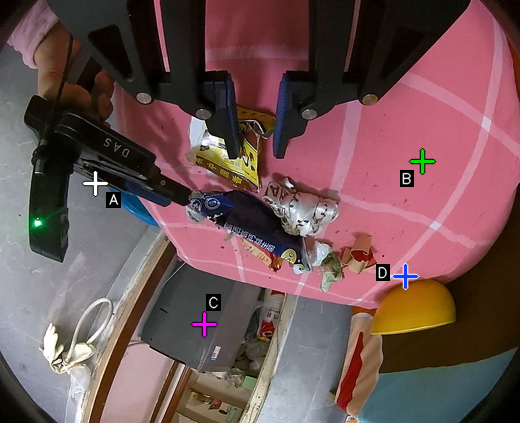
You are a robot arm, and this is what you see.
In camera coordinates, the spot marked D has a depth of 0.191 m.
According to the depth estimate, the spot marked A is 0.655 m from the camera.
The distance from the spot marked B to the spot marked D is 0.165 m.
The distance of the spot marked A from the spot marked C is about 0.935 m.
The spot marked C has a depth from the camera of 0.964 m.
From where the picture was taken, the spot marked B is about 0.104 m away.
